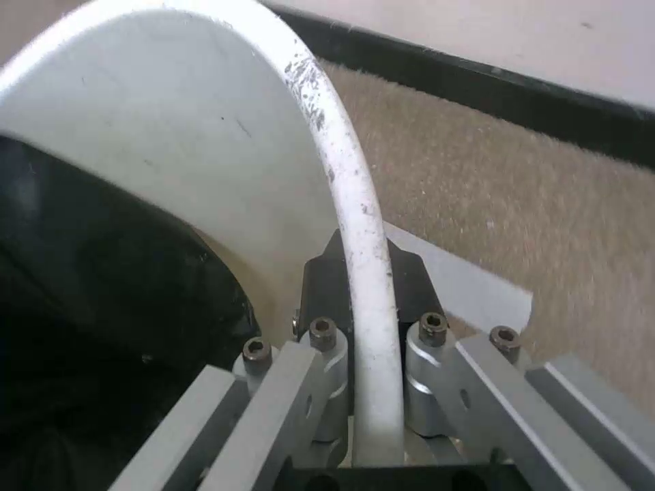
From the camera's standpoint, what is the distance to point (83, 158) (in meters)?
0.190

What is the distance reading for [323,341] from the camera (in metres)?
0.091

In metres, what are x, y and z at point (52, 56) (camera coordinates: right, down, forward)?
(-0.128, -0.065, 0.149)

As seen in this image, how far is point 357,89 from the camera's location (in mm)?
493

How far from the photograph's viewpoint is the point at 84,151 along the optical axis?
188 mm

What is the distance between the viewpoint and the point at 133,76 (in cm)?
16.1

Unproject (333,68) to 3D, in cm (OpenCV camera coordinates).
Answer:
(0.7, -20.8, 51.5)

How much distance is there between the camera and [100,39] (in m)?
0.147

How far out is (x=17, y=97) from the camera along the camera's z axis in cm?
15.6

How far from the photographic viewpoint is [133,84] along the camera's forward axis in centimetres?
16.5

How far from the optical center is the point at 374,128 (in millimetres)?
471

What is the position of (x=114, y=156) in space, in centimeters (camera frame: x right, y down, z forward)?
(-12.9, -4.0, 19.5)
